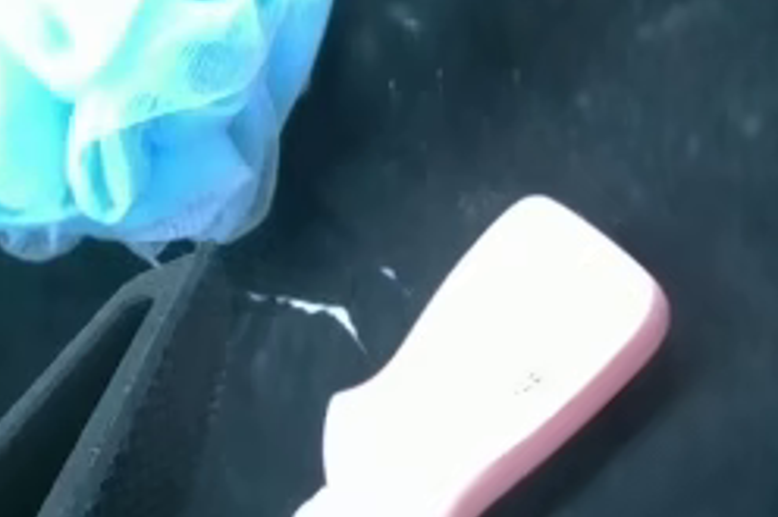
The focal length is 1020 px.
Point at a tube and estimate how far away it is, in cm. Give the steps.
Pixel: (497, 393)
Edge pixels: (394, 357), (526, 478)
Size in the image = √((526 − 394)² + (478 − 357)²) = 179 px
Real size ≈ 4.6 cm
Distance from the camera = focal length × real size / size in the image = 1020 × 4.6 / 179 = 26.2 cm
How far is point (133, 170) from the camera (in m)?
0.264
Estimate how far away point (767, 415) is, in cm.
26.2
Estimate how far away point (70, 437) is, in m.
0.097
